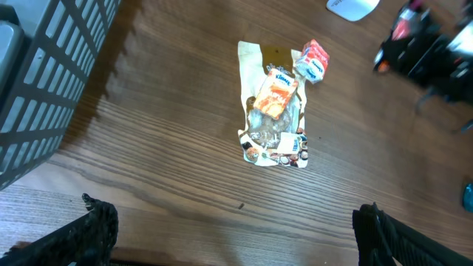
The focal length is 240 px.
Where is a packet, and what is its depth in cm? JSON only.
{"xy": [273, 139], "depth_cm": 43.4}
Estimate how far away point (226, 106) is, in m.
0.432
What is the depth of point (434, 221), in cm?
62.5
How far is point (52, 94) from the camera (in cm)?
22.4
